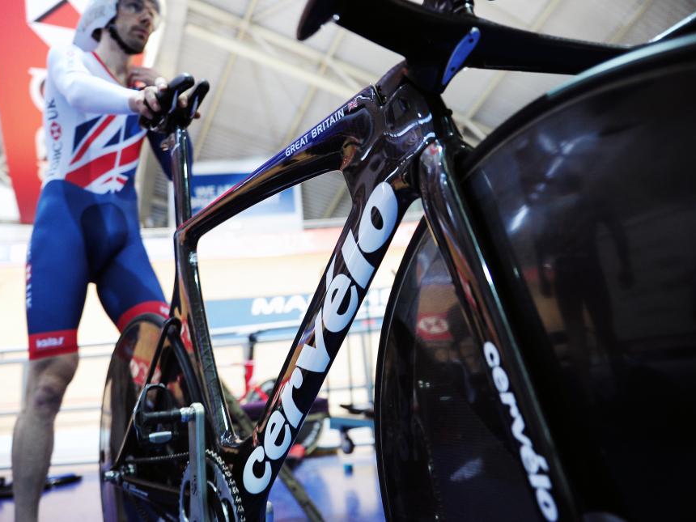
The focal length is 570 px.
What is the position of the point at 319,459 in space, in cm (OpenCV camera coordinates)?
(-18, 123, 353)

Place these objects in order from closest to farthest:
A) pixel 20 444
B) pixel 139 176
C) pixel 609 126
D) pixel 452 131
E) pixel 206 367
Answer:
pixel 609 126 → pixel 452 131 → pixel 206 367 → pixel 20 444 → pixel 139 176

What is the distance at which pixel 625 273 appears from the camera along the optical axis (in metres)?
0.55

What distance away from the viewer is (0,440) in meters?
5.20

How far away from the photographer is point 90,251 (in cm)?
172

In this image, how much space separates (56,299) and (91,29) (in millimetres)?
942

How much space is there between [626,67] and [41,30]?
17.5 ft

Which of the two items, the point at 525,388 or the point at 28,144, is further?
the point at 28,144

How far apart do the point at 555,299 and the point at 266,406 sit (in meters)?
0.56

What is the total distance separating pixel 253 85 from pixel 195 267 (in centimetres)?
1089

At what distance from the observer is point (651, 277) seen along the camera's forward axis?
0.53 metres

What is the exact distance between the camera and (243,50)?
31.9 ft

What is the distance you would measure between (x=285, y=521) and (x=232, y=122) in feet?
37.4

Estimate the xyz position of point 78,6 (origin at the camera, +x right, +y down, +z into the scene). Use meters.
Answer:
(-2.16, -2.03, 4.50)

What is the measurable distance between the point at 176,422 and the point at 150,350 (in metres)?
0.28

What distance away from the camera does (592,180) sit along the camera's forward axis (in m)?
0.56

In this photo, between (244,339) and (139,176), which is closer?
(244,339)

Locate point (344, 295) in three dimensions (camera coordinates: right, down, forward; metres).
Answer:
(-0.01, 0.05, 0.83)

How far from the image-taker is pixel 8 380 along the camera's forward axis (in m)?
7.71

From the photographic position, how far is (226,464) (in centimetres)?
100

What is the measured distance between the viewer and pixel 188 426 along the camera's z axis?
45.5 inches

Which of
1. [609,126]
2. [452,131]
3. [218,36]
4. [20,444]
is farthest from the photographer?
[218,36]
